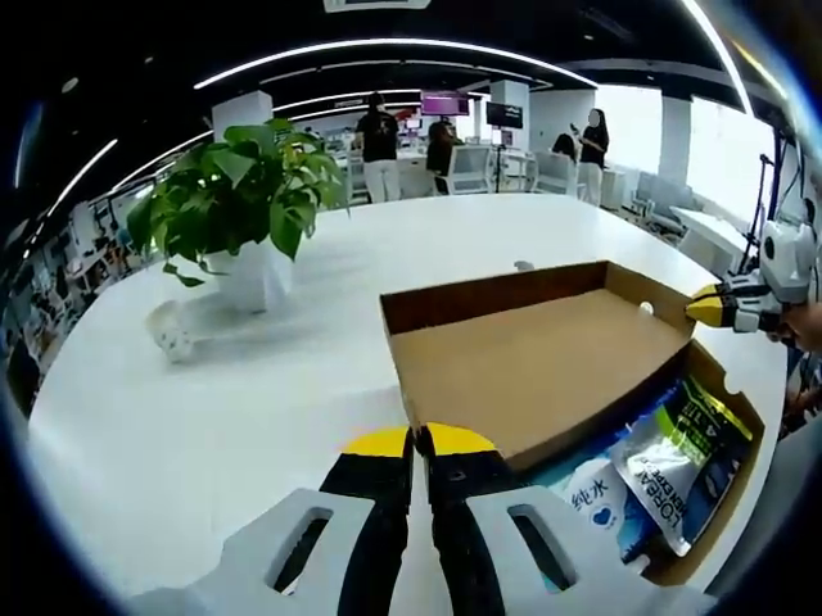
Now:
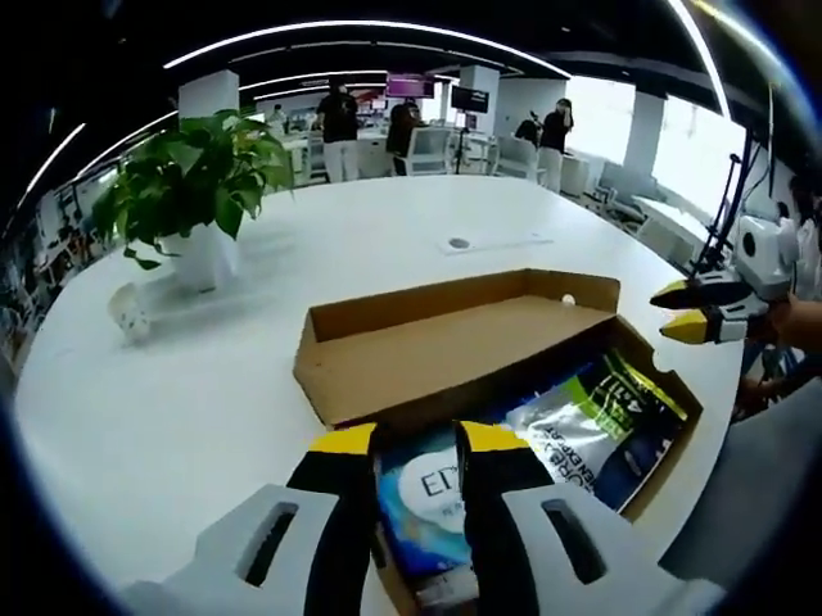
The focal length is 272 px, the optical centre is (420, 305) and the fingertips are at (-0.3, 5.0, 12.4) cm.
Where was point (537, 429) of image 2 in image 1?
[635, 462]
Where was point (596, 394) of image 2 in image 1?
[680, 422]
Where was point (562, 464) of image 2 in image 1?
[656, 495]
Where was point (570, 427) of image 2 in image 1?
[662, 457]
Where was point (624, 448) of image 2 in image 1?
[705, 473]
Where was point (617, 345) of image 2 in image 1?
[693, 371]
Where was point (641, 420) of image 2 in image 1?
[716, 444]
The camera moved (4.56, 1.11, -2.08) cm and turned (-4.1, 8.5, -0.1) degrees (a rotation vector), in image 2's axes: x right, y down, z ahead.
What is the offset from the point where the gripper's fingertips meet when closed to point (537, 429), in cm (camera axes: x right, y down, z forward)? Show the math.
Same point in image 1: (635, 462)
Lens distortion: too large to triangulate
Estimated depth: about 17.2 cm
Right of the camera: about 8.6 cm
Down from the camera: about 9.1 cm
From the fingertips = (right, down, depth) - fingertips = (8.6, 9.1, 17.2) - (-0.3, 5.0, 12.4) = (8.9, 4.1, 4.8) cm
Would closing now pinch that exact spot? no
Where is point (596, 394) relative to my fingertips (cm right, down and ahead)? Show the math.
Same point in image 1: (680, 422)
Lens distortion: too large to triangulate
Estimated depth: about 19.2 cm
Right of the camera: about 15.4 cm
Down from the camera: about 7.8 cm
From the fingertips = (right, down, depth) - fingertips = (15.4, 7.8, 19.2) - (-0.3, 5.0, 12.4) = (15.7, 2.8, 6.8) cm
Would closing now pinch that exact spot? no
